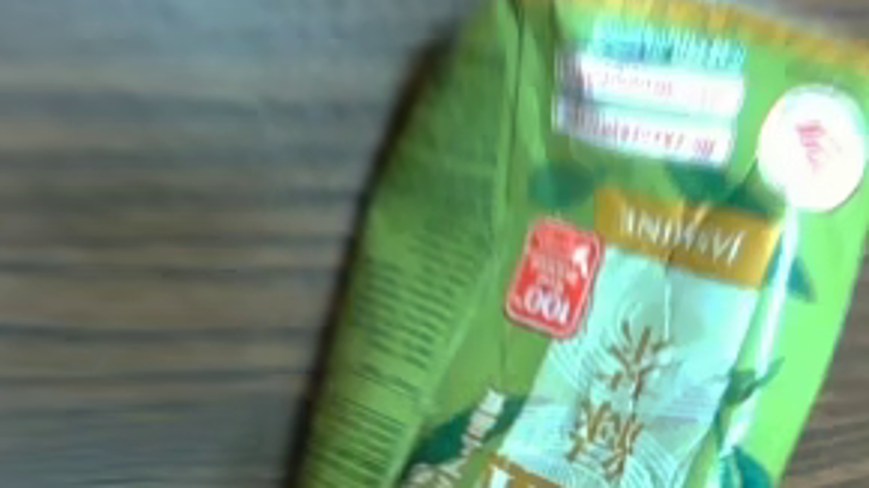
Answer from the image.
| the white round badge at (813,145) camera depth (millimetres) | 123 |
| the green packet at (612,238) depth (millimetres) | 130 |
| the white round badge at (813,145) grasp width (millimetres) | 14 |
